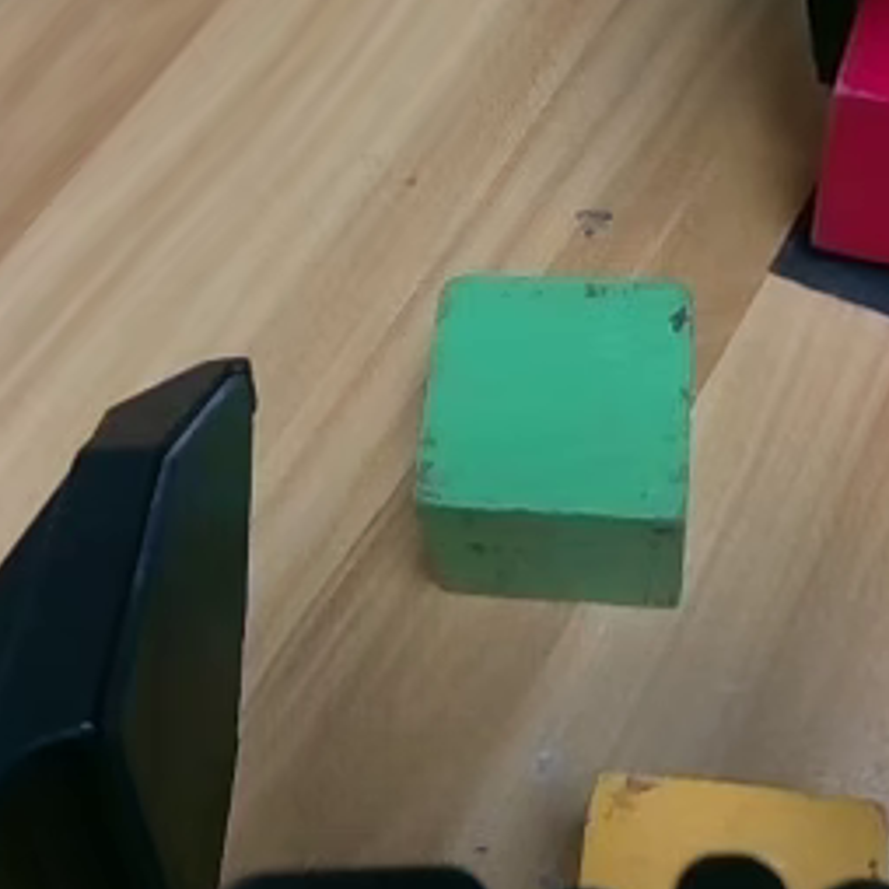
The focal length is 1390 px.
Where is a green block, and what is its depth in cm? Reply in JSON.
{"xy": [554, 456], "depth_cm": 20.6}
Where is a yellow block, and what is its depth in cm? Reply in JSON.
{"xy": [649, 827], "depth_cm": 17.9}
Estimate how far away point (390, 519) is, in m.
0.242
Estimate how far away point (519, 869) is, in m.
0.211
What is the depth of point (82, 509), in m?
0.094
